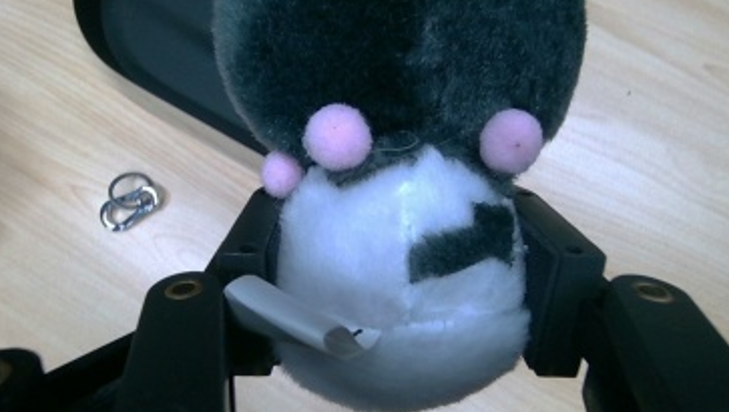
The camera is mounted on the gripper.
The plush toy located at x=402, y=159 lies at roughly 0.064m from the camera.
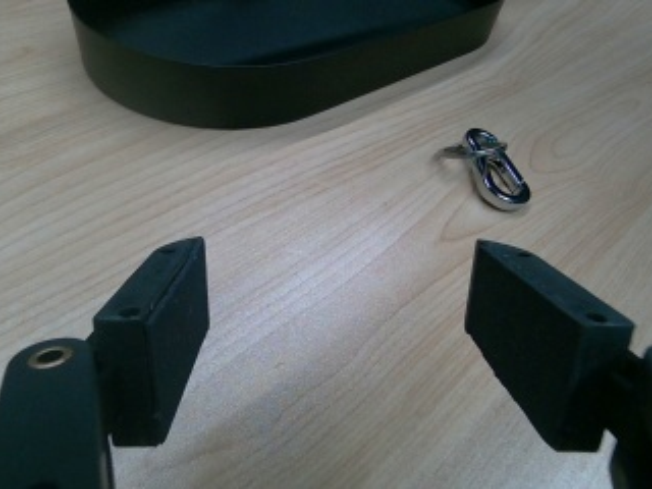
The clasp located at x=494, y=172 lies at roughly 0.208m from the camera.
